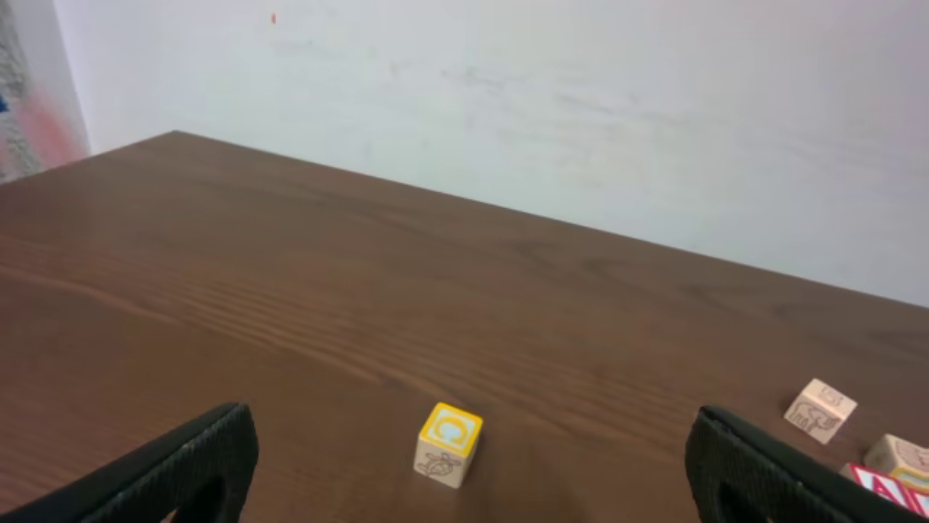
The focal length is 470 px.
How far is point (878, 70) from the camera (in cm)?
49.5
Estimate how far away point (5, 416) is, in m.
0.263
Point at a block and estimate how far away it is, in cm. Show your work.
Position in the image: (446, 445)
Edges: (433, 478), (459, 410)
Span in pixels = sqrt((459 - 433)^2 + (478 - 410)^2) = 73 px
Physical span: about 4.0 cm
Distance from the camera = focal length * physical span / span in pixels = 470 * 4.0 / 73 = 25.8 cm
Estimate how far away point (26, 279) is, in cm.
35.8
